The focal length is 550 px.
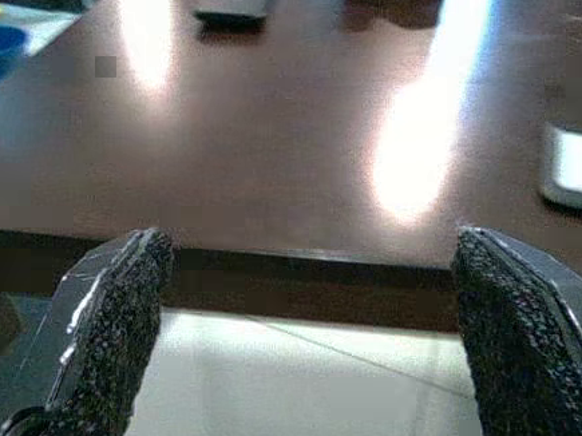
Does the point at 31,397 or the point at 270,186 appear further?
the point at 270,186

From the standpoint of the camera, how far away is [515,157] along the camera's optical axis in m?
0.358

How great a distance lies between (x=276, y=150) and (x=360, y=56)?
186mm

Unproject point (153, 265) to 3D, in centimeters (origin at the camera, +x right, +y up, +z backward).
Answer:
(-2.6, -0.9, -10.3)

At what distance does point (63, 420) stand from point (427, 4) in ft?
2.101

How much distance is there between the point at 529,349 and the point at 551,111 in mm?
378

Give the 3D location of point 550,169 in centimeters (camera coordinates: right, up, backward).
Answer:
(15.8, 3.0, -34.3)

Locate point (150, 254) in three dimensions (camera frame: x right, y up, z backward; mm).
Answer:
(-27, -7, -102)

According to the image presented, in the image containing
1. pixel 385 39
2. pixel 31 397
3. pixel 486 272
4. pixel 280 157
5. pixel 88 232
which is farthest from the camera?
pixel 385 39

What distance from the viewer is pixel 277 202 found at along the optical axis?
1.034ft

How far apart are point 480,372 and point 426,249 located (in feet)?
0.624

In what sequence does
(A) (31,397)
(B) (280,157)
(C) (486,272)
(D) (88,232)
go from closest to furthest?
1. (A) (31,397)
2. (C) (486,272)
3. (D) (88,232)
4. (B) (280,157)

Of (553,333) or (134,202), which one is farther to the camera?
(134,202)

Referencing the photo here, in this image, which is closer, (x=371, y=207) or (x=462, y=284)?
(x=462, y=284)

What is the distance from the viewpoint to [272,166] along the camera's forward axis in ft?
1.133

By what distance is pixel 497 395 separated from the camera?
0.302 feet

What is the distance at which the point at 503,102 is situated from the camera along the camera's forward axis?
42.4 cm

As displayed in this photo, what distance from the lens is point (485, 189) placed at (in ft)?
1.079

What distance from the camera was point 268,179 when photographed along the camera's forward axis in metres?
0.334

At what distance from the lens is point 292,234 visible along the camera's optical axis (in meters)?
0.292

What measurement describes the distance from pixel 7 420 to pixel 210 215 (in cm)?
24.1

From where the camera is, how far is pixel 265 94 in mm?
431

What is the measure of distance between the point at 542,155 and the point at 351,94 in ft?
0.485
